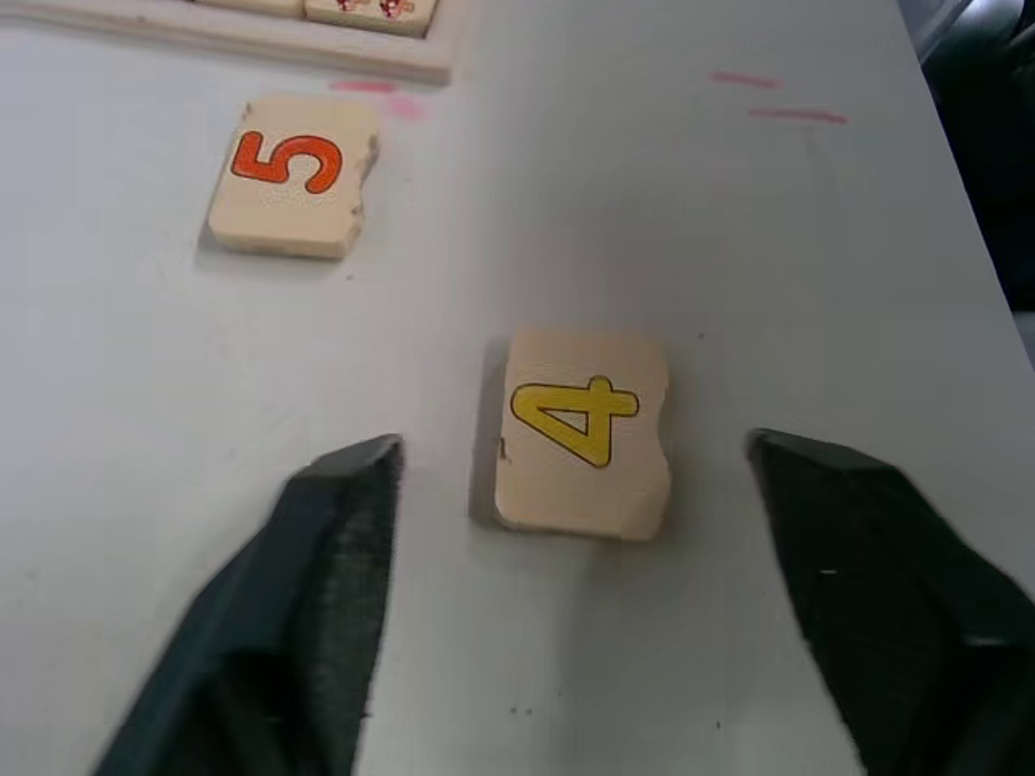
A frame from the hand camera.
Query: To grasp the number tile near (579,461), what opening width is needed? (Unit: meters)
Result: 0.026 m.
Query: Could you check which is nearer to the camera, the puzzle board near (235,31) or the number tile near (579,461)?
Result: The number tile.
